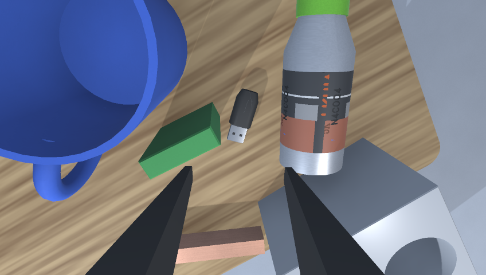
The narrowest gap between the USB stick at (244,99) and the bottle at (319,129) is 0.017 metres.
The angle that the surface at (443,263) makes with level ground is 90°.
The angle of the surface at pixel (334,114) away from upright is 75°.
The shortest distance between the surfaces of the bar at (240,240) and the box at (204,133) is 0.082 metres.
